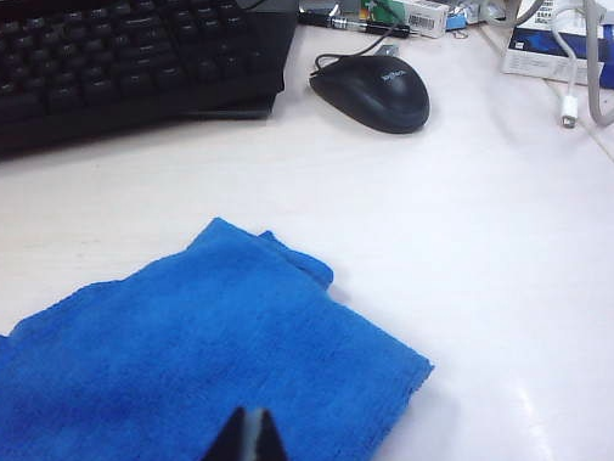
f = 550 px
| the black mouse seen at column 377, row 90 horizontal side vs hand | right |
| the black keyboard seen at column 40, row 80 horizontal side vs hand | left |
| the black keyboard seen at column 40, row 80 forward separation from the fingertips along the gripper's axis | 30.8 cm |
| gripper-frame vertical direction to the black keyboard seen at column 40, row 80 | down |
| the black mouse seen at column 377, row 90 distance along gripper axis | 32.5 cm |
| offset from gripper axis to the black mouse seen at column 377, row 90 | right: 5.8 cm, then down: 4.9 cm |
